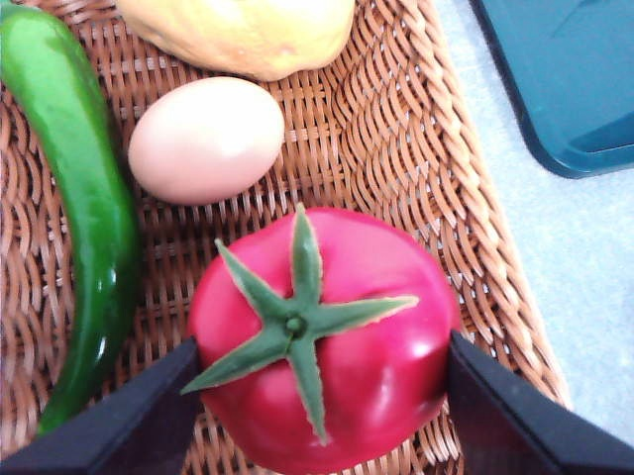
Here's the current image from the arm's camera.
**Question:** Does the camera see the surface at (94,136) from a shorter distance than the surface at (584,401)?
**Answer:** Yes

**Question:** Does the camera see the surface at (159,453) from a shorter distance than the surface at (172,327)?
**Answer:** Yes

**Question:** Does the camera see the surface at (371,21) from a shorter distance than the surface at (536,45)?
**Answer:** Yes

